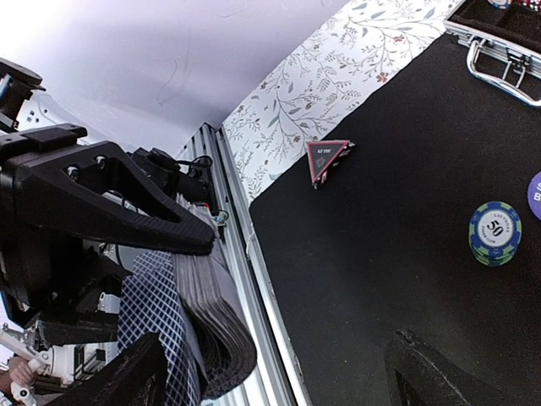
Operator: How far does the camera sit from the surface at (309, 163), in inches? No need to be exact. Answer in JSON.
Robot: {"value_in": 13}
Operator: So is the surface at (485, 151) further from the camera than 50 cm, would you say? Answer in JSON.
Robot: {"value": false}
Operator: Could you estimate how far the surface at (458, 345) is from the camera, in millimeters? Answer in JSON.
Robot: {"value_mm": 166}
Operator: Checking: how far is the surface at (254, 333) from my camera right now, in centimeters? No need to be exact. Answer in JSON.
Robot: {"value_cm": 31}
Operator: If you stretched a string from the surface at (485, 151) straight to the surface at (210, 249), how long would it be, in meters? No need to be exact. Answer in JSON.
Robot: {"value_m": 0.24}
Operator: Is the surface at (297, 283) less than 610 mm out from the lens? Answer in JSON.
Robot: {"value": true}
